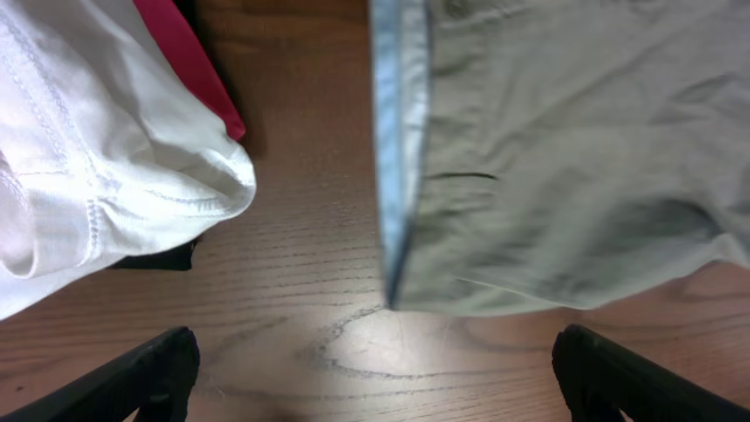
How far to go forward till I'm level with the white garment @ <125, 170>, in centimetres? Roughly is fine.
7
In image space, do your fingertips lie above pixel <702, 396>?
yes
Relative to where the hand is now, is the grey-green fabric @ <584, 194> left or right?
right
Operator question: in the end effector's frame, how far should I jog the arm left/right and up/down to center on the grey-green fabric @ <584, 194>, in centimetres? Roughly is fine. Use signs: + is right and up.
16, -4
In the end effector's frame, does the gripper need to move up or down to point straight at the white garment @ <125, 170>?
up
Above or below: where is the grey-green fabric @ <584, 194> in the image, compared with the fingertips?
above
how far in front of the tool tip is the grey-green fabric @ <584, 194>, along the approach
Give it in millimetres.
197
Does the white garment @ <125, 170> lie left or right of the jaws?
left
